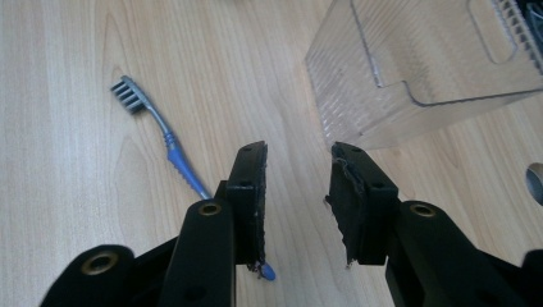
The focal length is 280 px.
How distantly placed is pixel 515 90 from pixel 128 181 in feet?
0.850

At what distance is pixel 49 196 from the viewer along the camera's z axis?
0.181m

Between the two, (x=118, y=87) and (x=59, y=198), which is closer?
(x=59, y=198)

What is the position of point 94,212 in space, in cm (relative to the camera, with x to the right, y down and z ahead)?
(-11.8, 4.0, 18.4)

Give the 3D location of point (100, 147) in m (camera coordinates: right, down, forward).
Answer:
(-0.121, -0.004, 0.197)

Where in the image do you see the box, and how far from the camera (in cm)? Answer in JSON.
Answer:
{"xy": [423, 70], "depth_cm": 24.4}

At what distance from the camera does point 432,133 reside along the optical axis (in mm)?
275

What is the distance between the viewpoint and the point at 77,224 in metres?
0.180

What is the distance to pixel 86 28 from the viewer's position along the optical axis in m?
0.220

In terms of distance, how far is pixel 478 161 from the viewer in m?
0.278

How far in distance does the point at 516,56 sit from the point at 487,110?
0.035 metres

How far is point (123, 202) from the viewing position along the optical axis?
0.190 m

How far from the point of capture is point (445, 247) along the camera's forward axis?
5.8 centimetres

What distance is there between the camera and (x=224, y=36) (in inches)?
9.81

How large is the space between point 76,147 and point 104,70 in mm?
64

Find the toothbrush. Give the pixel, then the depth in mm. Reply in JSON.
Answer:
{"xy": [177, 156], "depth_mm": 198}

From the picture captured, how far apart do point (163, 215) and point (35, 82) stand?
0.439 ft

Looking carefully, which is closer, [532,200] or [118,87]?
[118,87]

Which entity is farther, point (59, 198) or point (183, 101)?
point (183, 101)
